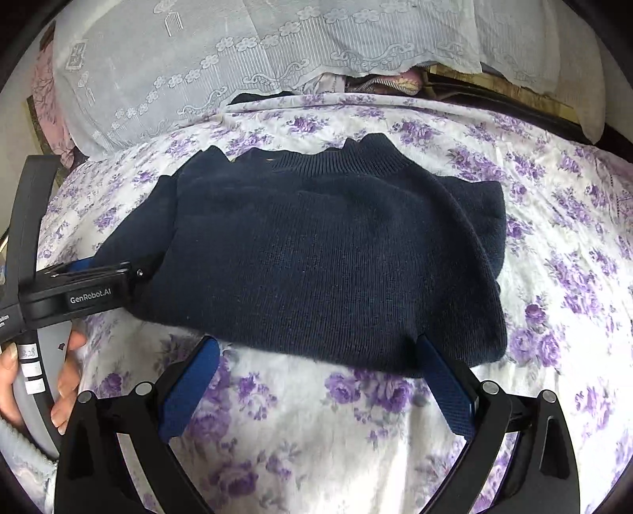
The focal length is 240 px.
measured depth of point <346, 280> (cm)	12.6
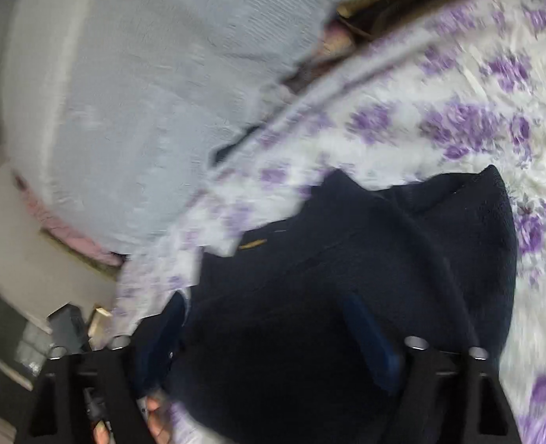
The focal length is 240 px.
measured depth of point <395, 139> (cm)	19.3
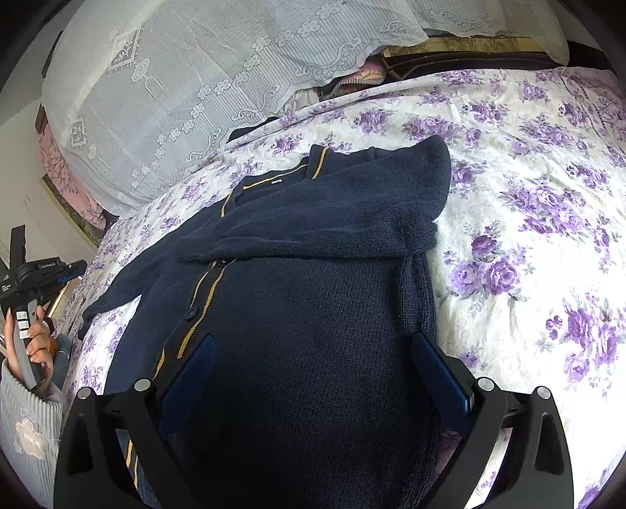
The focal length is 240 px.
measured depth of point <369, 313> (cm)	12.0
